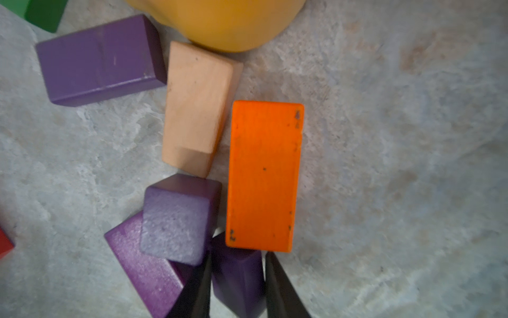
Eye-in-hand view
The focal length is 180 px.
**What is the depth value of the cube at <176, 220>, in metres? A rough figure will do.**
0.07 m.

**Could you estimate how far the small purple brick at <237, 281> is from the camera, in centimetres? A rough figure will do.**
About 8 cm.

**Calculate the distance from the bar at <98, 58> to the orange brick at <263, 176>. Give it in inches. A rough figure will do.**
Around 4 in.

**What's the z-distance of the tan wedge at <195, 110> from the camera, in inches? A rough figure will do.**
Close to 3 in.

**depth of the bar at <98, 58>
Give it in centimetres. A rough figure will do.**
9 cm or so.

